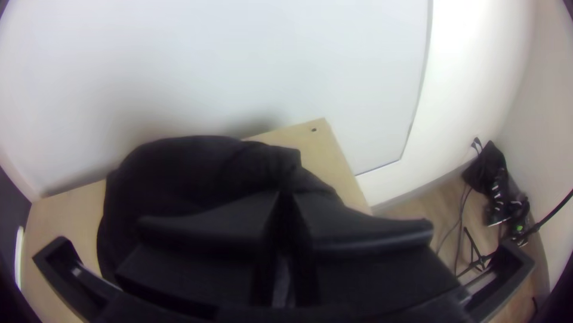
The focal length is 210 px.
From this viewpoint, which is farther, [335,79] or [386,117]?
[386,117]

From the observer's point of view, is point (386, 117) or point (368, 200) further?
point (368, 200)

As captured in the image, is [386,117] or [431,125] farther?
[431,125]

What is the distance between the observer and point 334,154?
0.228 metres

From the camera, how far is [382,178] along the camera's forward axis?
0.690m

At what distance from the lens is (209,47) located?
11.52 inches

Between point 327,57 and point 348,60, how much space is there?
0.144 feet

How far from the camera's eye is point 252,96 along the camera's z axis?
0.372 meters

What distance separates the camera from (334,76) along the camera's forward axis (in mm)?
375

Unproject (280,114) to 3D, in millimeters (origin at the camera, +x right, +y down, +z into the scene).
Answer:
(-12, -46, 415)

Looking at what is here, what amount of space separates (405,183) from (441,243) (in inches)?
22.16

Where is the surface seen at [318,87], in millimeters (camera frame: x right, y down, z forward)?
(61, -96, 386)

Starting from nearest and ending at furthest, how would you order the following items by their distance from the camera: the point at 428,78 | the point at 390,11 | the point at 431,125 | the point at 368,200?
the point at 390,11 → the point at 428,78 → the point at 431,125 → the point at 368,200

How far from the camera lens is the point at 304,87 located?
0.382 meters

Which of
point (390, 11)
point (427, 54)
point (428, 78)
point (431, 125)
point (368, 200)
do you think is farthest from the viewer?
point (368, 200)

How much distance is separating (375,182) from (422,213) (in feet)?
1.992

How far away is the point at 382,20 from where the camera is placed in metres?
0.306

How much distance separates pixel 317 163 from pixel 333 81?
0.713ft

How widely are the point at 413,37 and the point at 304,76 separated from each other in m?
0.257

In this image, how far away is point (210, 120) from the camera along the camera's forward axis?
389mm

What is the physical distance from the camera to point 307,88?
384 mm

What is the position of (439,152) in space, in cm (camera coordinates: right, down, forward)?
(63.9, 6.6, 68.4)

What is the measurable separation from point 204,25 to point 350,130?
0.392 metres
